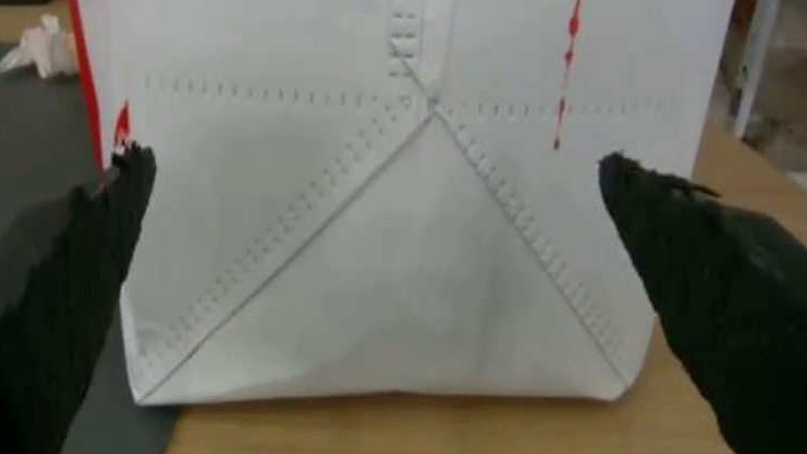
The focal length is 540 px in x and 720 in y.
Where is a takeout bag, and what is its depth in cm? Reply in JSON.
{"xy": [379, 3], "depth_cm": 16.3}
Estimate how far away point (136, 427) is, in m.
0.205
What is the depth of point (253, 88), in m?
0.171
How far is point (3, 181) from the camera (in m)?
0.368
